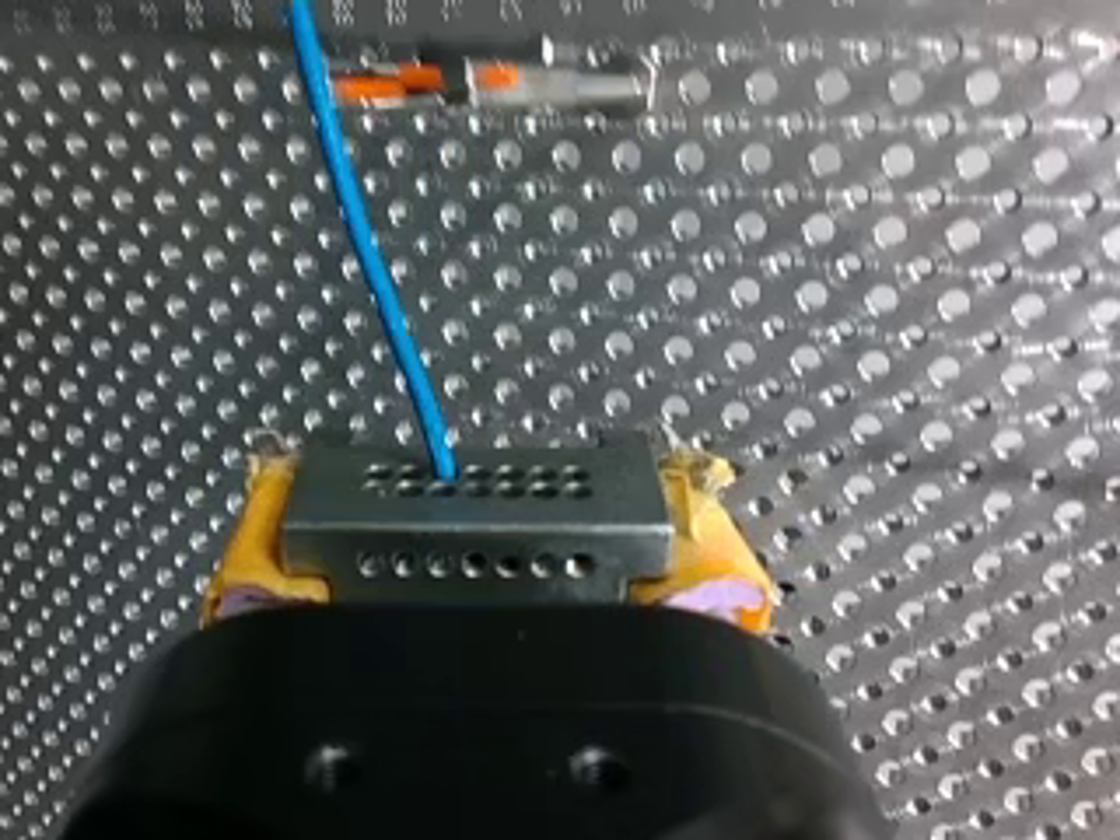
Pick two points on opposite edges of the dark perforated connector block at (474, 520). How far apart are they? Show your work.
True span ≈ 4.1 cm
Edges: (284, 525), (665, 517)
Span in the image = √((665 − 284)² + (525 − 517)²) = 381 px
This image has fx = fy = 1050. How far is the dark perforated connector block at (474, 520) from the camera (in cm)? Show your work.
Distance = focal length × true span / span in the image = 1050 × 4.1 / 381 = 11.3 cm
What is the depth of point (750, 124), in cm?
31.8
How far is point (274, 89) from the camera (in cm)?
37.7
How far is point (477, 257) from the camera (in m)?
0.365
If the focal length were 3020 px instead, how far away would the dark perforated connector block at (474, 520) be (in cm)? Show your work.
Distance = focal length × true span / span in the image = 3020 × 4.1 / 381 = 32.5 cm
